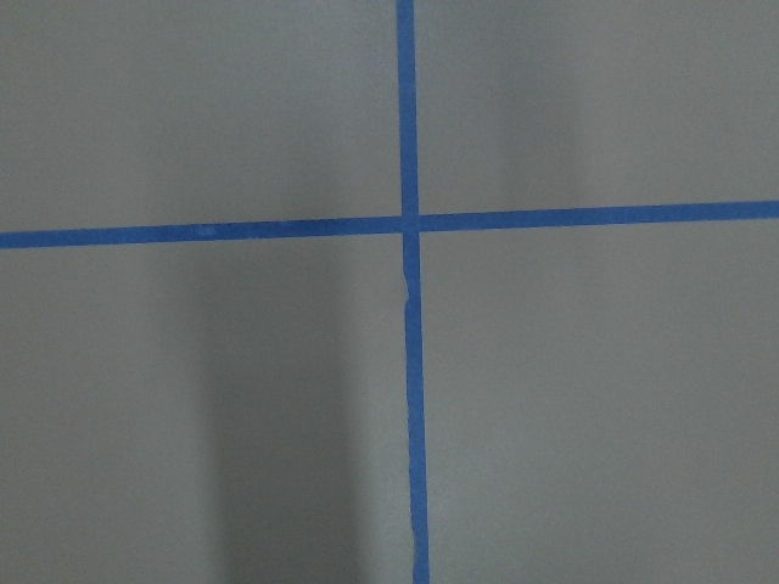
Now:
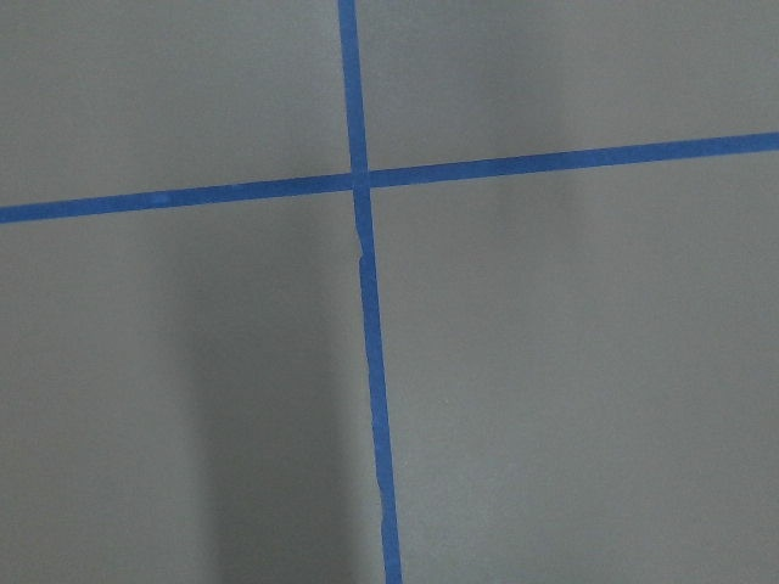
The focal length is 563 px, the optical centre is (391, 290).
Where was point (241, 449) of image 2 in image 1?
[276, 483]
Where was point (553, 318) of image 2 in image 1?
[593, 370]
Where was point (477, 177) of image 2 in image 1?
[527, 227]
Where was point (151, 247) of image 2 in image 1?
[197, 278]
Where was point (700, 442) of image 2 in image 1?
[731, 500]
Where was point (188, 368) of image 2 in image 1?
[227, 399]
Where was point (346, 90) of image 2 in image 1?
[401, 133]
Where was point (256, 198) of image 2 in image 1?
[305, 236]
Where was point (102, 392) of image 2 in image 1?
[140, 419]
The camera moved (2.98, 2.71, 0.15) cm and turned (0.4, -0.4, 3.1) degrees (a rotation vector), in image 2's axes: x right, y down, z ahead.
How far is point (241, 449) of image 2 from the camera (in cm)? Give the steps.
Same point in image 1: (276, 483)
Lens distortion: small
Corrected for the turn = (276, 483) rotated by (-0.4, 0.4, -3.1) degrees = (291, 493)
Shift in x = 291 − 241 = 50 px
Pixels from centre = 291 − 391 = -100 px
Depth = (focal length × move right − pixels from centre × move ahead) / shift = (563 × 2.98 − (-100) × 0.15) / 50 = (1677.74 − (-15)) / 50 = 1692.74 / 50 = 33.9 cm
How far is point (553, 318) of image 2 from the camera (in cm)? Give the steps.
Same point in image 1: (593, 370)
Lens distortion: small
Corrected for the turn = (593, 370) rotated by (-0.4, 0.4, -3.1) degrees = (602, 363)
Shift in x = 602 − 553 = 49 px
Pixels from centre = 602 − 391 = 211 px
Depth = (focal length × move right − pixels from centre × move ahead) / shift = (563 × 2.98 − 211 × 0.15) / 49 = (1677.74 − 31.65) / 49 = 1646.09 / 49 = 33.6 cm
